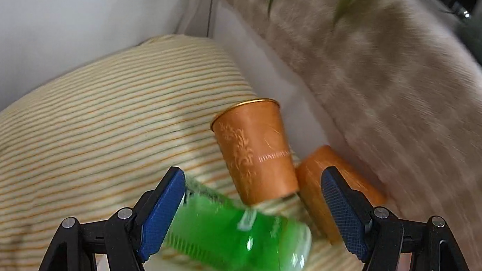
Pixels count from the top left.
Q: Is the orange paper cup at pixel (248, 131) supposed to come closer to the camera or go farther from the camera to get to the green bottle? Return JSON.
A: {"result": "closer"}
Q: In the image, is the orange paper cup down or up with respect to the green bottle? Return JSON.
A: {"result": "up"}
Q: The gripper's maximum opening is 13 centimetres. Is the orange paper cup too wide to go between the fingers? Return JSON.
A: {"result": false}
